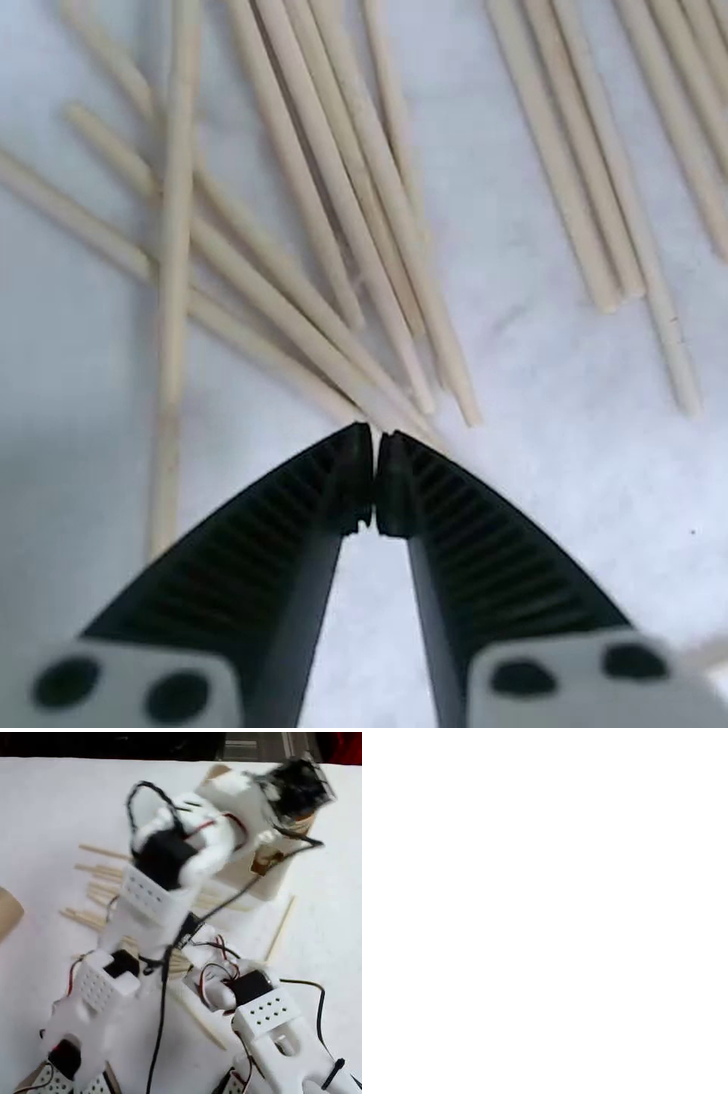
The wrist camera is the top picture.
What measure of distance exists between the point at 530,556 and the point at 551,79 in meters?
0.126

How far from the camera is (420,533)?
10.3cm

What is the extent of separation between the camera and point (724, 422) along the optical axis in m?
0.176

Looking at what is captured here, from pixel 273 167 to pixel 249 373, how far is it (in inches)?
1.94

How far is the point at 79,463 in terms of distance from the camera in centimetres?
16.0

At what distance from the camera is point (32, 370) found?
0.159 metres

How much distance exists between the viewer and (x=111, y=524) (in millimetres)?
161

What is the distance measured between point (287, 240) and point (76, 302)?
0.049 m

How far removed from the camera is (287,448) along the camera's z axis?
0.166 m

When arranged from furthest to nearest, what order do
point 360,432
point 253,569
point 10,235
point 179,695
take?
point 10,235 → point 360,432 → point 253,569 → point 179,695

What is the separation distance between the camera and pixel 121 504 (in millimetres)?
161

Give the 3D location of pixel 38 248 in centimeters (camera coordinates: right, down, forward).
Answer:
(-7.2, -2.6, 15.9)

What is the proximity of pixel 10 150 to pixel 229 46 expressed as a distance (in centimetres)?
5.4

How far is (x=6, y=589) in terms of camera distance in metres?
0.159

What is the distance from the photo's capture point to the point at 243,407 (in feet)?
0.539

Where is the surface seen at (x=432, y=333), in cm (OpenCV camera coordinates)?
(1.7, -0.8, 16.6)

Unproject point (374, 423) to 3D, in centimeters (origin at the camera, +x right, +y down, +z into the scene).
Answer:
(0.3, 1.5, 16.7)

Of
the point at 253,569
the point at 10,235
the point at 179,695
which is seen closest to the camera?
the point at 179,695

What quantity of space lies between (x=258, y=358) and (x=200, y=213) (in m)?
0.036

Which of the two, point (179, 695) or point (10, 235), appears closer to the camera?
point (179, 695)

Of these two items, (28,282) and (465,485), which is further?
(28,282)

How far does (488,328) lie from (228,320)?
63mm

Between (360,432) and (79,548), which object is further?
(79,548)
